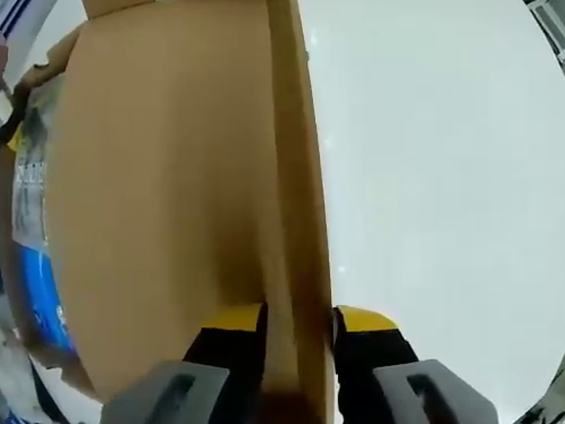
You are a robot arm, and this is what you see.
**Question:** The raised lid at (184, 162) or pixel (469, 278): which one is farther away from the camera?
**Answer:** pixel (469, 278)

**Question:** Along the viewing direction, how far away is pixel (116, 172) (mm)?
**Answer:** approximately 122mm

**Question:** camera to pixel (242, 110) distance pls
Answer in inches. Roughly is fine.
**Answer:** approximately 5in

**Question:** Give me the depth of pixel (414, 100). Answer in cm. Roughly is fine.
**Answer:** approximately 17cm

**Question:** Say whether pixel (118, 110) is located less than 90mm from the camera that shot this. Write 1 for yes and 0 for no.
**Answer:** 0

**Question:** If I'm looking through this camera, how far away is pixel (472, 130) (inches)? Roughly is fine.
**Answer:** approximately 7in

